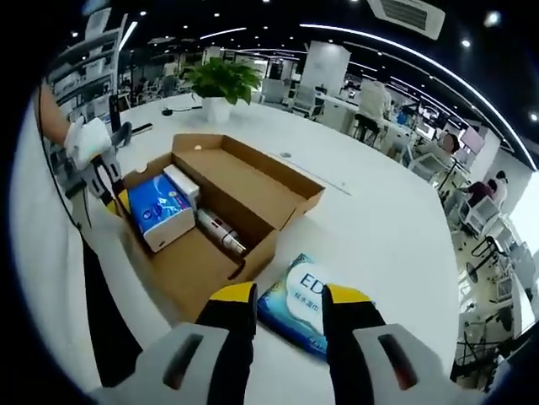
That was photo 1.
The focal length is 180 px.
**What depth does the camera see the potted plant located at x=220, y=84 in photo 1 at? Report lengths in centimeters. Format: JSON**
{"result_cm": 57.8}

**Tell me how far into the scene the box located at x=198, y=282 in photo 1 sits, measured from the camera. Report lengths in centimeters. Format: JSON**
{"result_cm": 22.8}

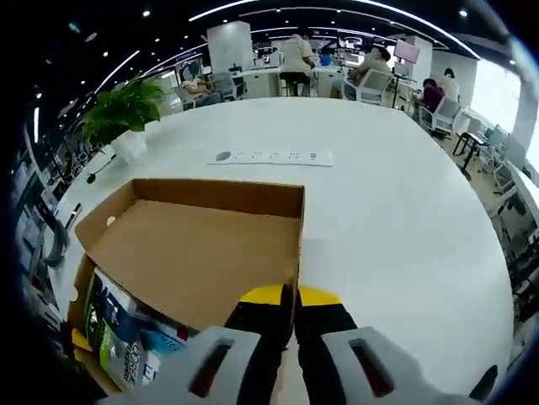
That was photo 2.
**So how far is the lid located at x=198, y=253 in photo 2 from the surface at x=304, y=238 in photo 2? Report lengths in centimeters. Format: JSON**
{"result_cm": 14.0}

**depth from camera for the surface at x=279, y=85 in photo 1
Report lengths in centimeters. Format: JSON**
{"result_cm": 274.2}

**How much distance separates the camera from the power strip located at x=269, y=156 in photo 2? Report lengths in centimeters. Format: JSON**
{"result_cm": 38.6}

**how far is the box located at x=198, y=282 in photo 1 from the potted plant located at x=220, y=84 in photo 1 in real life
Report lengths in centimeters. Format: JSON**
{"result_cm": 72.1}

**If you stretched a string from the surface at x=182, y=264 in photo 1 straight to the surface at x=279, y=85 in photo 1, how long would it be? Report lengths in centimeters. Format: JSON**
{"result_cm": 340.7}

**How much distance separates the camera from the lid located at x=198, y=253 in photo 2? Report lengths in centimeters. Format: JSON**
{"result_cm": 16.0}

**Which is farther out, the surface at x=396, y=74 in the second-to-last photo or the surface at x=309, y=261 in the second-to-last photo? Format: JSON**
{"result": "surface at x=396, y=74 in the second-to-last photo"}

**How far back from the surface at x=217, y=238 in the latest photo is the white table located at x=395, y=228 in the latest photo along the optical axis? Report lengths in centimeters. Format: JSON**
{"result_cm": 5.9}

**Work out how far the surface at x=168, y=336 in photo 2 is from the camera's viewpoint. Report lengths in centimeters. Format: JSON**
{"result_cm": 12.4}

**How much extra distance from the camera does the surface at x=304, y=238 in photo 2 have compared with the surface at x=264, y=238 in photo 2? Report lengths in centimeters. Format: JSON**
{"result_cm": 6.0}

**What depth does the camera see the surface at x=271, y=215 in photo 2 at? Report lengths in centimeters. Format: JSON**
{"result_cm": 21.0}

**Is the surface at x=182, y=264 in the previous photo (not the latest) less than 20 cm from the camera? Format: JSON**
{"result": false}

